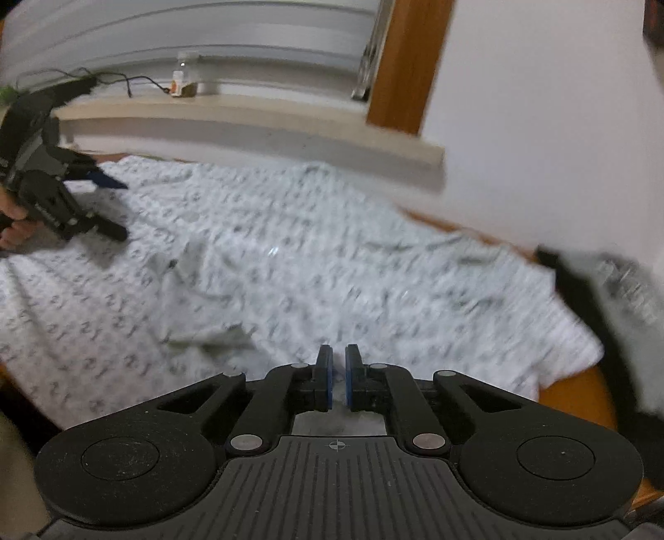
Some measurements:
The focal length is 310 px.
Input: Tell me the distance from the viewpoint to the spot at [366, 374].
Output: 9.8cm
Input: Tell me the distance from the viewpoint to the spot at [291, 234].
Output: 30.4cm
Input: Tell me the distance from the viewpoint to the spot at [271, 408].
Output: 6.8cm
Input: Tell me the distance from the viewpoint to the spot at [311, 111].
Output: 39.8cm
Input: Tell me the distance from the viewpoint to the spot at [137, 151].
Output: 46.2cm
Input: Tell me the distance from the viewpoint to the spot at [407, 125].
Output: 36.8cm
Input: How much distance lies between the spot at [271, 408] and the spot at [403, 408], point to point?
Output: 3.2cm
Input: Distance, the spot at [366, 374] to the spot at [407, 125]?
Output: 36.7cm
